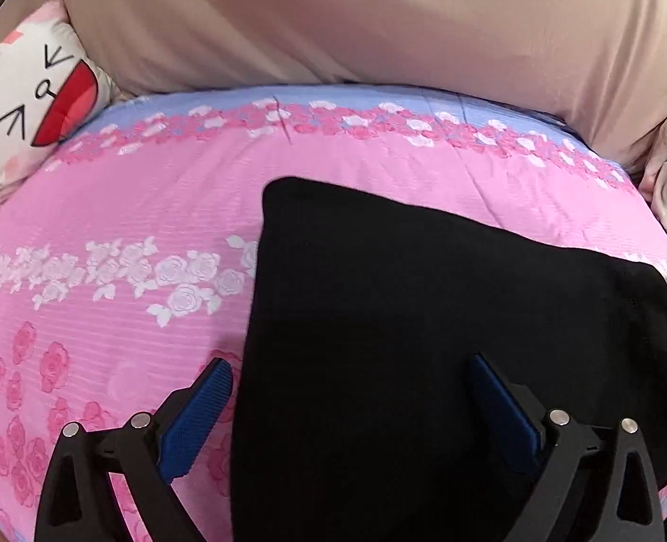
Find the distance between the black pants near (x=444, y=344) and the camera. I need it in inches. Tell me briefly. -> Estimated at 5.0 inches.
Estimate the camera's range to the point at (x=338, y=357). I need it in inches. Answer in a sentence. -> It's about 4.8 inches away.
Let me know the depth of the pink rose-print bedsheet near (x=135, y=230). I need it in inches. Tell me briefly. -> Maybe 8.0 inches.
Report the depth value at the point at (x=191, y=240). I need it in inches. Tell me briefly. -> Roughly 7.9 inches from the viewpoint.
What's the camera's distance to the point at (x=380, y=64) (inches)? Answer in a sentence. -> I'd say 14.9 inches.
